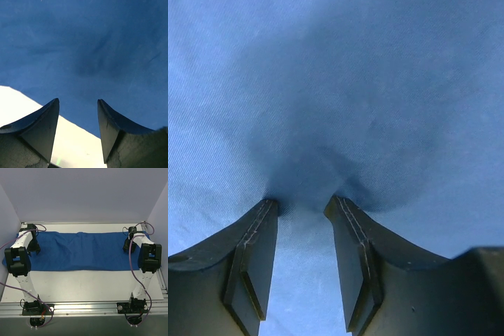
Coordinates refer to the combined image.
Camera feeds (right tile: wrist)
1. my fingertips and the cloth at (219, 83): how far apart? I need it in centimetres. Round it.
7
